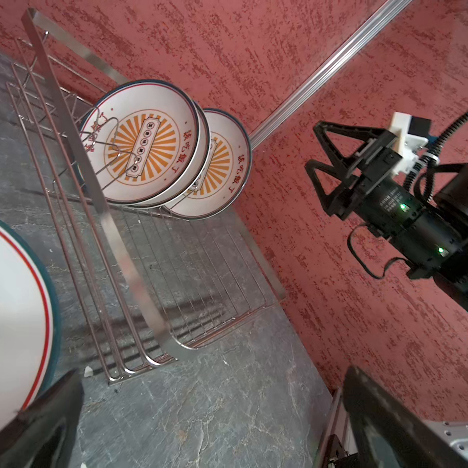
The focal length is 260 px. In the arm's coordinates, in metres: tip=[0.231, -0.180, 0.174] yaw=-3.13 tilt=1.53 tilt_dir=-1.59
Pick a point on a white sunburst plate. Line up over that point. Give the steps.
White sunburst plate: at (147, 106)
Spot straight below the gripper: below the image
Gap right in the image ≈ -0.100 m
Gap up in the image ≈ 0.358 m
Image right, in the arm's axes = (cos(yaw), sin(yaw)) = (cos(-3.13), sin(-3.13)) = (-1.000, -0.012)
Image up, in the arm's axes = (-sin(yaw), cos(yaw)) = (0.012, -1.000)
Move = gap right × image right + gap up × image up = -0.100 × (-1.000, -0.012) + 0.358 × (0.012, -1.000) = (0.104, -0.357) m
Goal = tip + move = (0.231, -0.180) + (0.104, -0.357) = (0.335, -0.537) m
Length of the move = √(0.104² + (-0.357)²) = 0.372 m
Lined up to begin with (within 0.02 m)? 0.372 ≥ 0.02, so no
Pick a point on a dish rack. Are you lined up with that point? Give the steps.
Dish rack: at (206, 283)
Spot straight below the gripper: below the image
Gap right in the image ≈ 0.162 m
Gap up in the image ≈ 0.326 m
Image right, in the arm's axes = (cos(yaw), sin(yaw)) = (cos(-3.13), sin(-3.13)) = (-1.000, -0.012)
Image up, in the arm's axes = (-sin(yaw), cos(yaw)) = (0.012, -1.000)
Move = gap right × image right + gap up × image up = 0.162 × (-1.000, -0.012) + 0.326 × (0.012, -1.000) = (-0.158, -0.328) m
Goal = tip + move = (0.231, -0.180) + (-0.158, -0.328) = (0.073, -0.508) m
Length of the move = √((-0.158)² + (-0.328)²) = 0.364 m
Lined up (within 0.02 m)? 0.364 ≥ 0.02, so no
